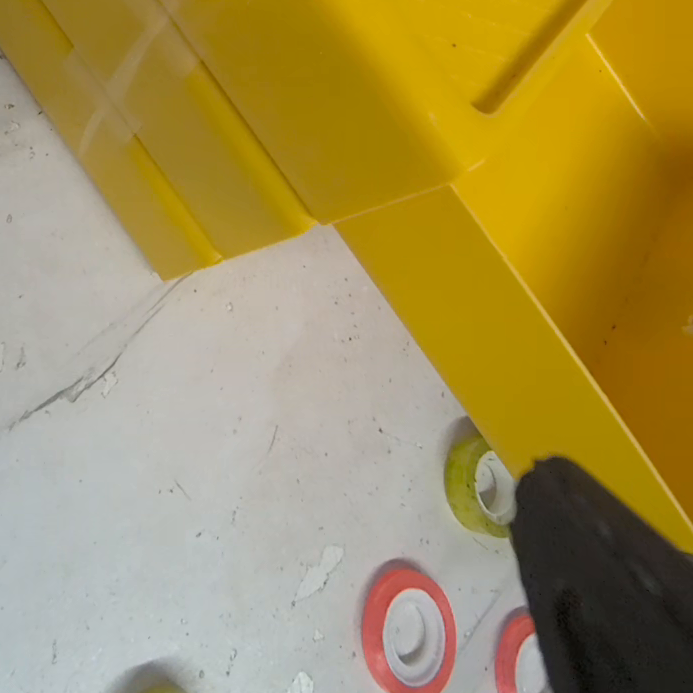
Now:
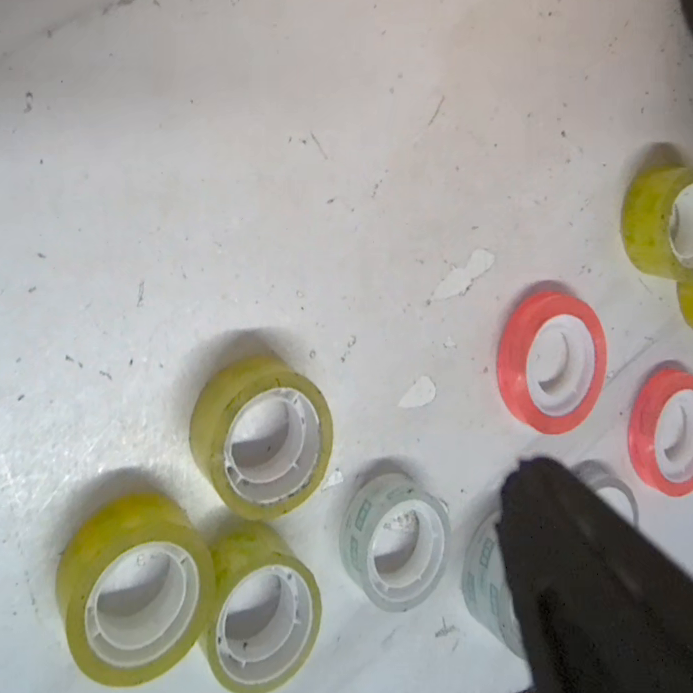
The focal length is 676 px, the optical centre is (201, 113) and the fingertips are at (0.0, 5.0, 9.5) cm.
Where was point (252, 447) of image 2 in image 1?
out of view
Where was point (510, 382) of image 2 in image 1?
[375, 662]
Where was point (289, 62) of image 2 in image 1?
[151, 430]
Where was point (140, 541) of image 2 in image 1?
out of view
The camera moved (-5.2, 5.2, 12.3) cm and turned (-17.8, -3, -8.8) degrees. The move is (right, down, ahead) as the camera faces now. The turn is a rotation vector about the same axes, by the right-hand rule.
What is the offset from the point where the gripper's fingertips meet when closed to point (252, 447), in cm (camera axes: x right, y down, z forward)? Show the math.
In image 1: out of view, so can't triangulate
Depth ≈ 23.9 cm
Right of the camera ≈ 1.8 cm
Down from the camera ≈ 11.1 cm
Offset = (right, down, depth) − fingertips = (1.8, 11.1, 23.9) − (0.0, 5.0, 9.5) = (1.8, 6.1, 14.4) cm
Would the fingertips close on that exact spot? no
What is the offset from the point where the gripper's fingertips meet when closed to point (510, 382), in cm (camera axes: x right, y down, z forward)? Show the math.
In image 1: (375, 662)
Lens distortion: small
Corrected for the turn = (375, 662) rotated by (17.8, 3, 8.8) degrees = (322, 398)
Shift in x = 322 − 510 = -188 px
Pixels from centre = 322 − 201 = 121 px
Depth = (focal length × move right − pixels from centre × move ahead) / shift = (676 × (-5.2) − 121 × 12.3) / (-188) = (-3515.2 − 1488.3) / (-188) = -5003.5 / (-188) = 26.6 cm
Right of the camera ≈ 12.2 cm
Down from the camera ≈ 9.9 cm
Offset = (right, down, depth) − fingertips = (12.2, 9.9, 26.6) − (0.0, 5.0, 9.5) = (12.2, 4.9, 17.1) cm
Would the fingertips close on that exact spot? no
